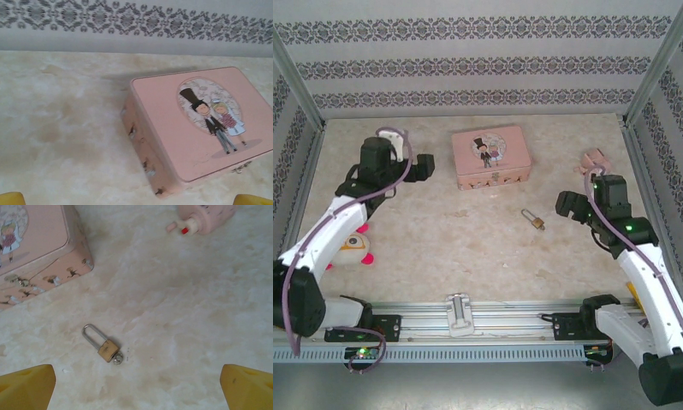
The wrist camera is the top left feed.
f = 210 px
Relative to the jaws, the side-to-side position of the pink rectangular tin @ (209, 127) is 12.2 centimeters to the right.
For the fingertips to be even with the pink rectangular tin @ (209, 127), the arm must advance 21.2 centimeters.
